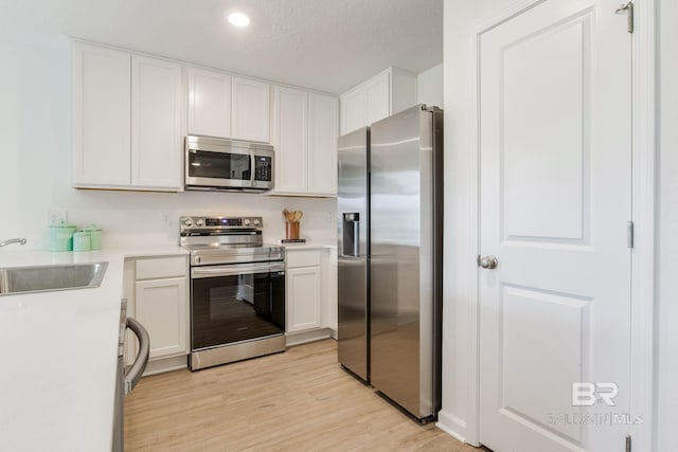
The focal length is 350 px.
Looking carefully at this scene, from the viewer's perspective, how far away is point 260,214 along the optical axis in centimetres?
351

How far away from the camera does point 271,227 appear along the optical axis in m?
3.57

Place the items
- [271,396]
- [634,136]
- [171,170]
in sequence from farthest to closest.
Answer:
[171,170] → [271,396] → [634,136]

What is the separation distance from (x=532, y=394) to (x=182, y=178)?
9.04 feet

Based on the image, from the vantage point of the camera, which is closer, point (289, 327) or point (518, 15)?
point (518, 15)

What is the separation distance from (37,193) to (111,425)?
304 centimetres

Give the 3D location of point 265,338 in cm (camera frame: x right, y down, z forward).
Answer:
(-62, 94, 295)

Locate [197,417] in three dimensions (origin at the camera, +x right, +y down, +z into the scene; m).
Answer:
(-0.82, 1.11, 2.02)

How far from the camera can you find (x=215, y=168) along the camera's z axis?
2953 mm

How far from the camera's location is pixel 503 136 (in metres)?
1.63

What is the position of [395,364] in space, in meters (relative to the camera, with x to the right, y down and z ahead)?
(0.34, 0.84, 2.12)

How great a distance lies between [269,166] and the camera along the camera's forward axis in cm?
319

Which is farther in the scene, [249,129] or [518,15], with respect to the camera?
[249,129]

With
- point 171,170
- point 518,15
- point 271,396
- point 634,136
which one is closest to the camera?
point 634,136

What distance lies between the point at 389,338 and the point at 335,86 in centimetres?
240

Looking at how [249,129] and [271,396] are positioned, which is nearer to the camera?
[271,396]

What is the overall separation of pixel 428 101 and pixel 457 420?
7.99 ft

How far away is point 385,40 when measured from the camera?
2543mm

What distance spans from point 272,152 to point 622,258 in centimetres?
266

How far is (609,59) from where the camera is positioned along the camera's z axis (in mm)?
1273

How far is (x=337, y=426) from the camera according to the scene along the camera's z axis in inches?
76.4

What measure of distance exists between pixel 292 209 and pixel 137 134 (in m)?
1.56

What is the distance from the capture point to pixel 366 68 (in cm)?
300
